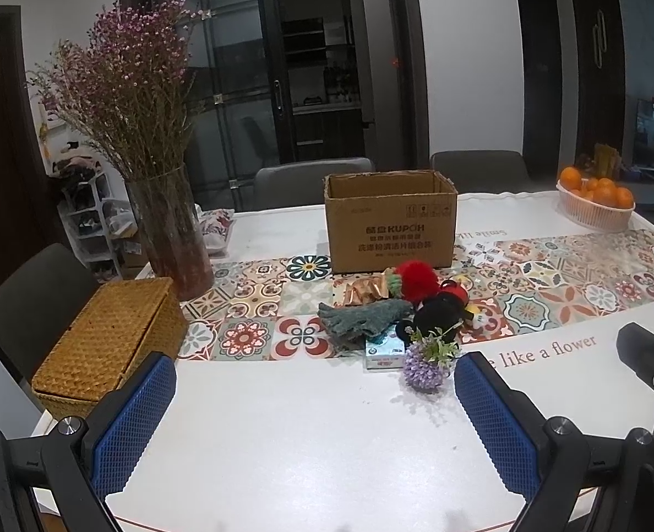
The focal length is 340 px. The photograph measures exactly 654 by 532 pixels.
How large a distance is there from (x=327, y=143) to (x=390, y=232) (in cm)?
317.4

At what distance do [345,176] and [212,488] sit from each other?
0.605 m

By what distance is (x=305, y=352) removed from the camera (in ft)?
1.571

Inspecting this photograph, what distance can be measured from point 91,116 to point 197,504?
578 millimetres

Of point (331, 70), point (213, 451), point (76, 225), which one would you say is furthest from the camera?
point (331, 70)

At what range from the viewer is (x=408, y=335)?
0.446 meters

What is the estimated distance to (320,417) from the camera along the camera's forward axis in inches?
15.01

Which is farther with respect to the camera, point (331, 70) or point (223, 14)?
point (331, 70)

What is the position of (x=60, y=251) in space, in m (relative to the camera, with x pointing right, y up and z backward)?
(-0.738, 0.035, -0.725)

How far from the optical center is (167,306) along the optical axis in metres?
0.473

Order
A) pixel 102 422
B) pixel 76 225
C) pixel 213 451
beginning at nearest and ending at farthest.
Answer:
pixel 102 422 < pixel 213 451 < pixel 76 225

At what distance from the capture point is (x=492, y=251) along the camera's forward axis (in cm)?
66.5

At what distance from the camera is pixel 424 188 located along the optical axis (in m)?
0.691

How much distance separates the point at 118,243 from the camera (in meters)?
1.727

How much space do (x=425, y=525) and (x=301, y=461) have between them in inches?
6.05

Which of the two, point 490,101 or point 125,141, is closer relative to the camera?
point 125,141

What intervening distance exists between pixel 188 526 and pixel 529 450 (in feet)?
1.164

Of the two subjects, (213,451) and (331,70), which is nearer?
(213,451)

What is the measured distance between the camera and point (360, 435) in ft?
1.163

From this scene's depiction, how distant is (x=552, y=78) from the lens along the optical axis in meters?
2.266

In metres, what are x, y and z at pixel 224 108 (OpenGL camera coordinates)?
(-0.559, 0.868, -1.666)

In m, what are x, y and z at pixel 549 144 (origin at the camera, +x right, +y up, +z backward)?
(2.165, 1.154, -2.603)

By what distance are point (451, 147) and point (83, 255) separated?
2281 millimetres
